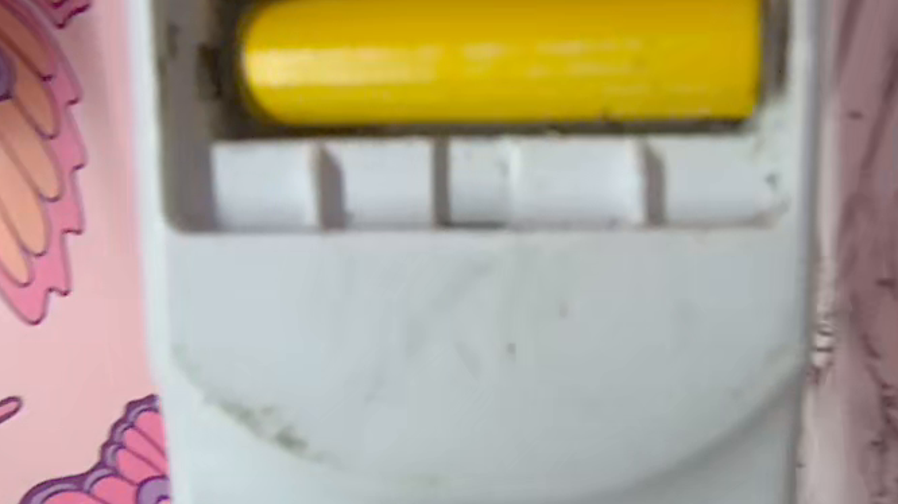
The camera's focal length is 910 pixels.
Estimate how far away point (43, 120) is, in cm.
43.9
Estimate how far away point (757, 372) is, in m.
0.072
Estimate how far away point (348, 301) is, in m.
0.074
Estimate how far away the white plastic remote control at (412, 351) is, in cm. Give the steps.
Real span ≈ 5.4 cm
Endpoints: (150, 351), (811, 351)
Span in the image = 811 - 150 = 661 px
Depth = focal length · real span / span in the image = 910 · 5.4 / 661 = 7.4 cm
